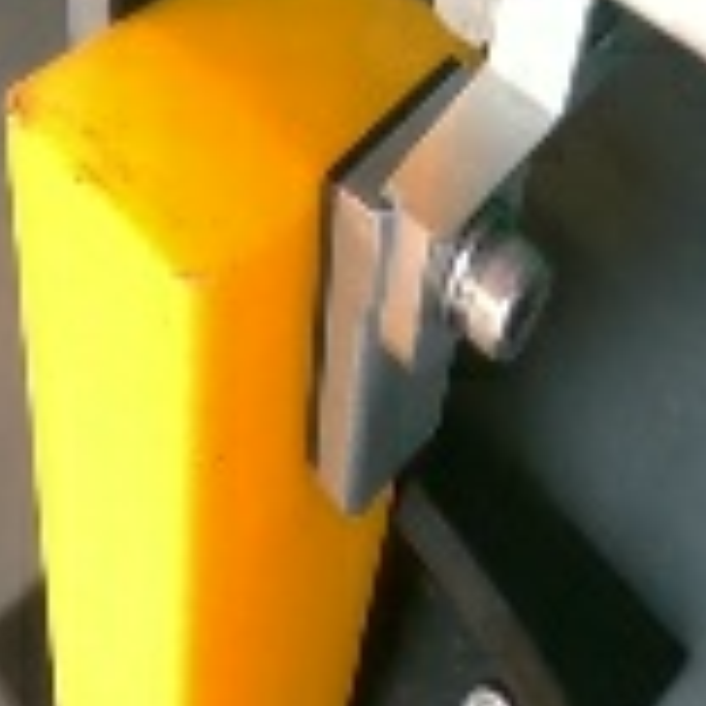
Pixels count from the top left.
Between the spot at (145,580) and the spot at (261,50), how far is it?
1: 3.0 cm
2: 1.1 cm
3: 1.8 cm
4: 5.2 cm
4
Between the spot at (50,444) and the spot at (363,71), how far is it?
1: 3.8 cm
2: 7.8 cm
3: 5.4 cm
3
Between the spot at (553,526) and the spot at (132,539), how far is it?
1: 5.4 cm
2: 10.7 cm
2
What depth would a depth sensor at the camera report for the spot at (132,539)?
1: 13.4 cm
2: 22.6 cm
1
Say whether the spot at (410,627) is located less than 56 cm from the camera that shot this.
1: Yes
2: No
1
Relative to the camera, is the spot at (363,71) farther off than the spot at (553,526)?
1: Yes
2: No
2
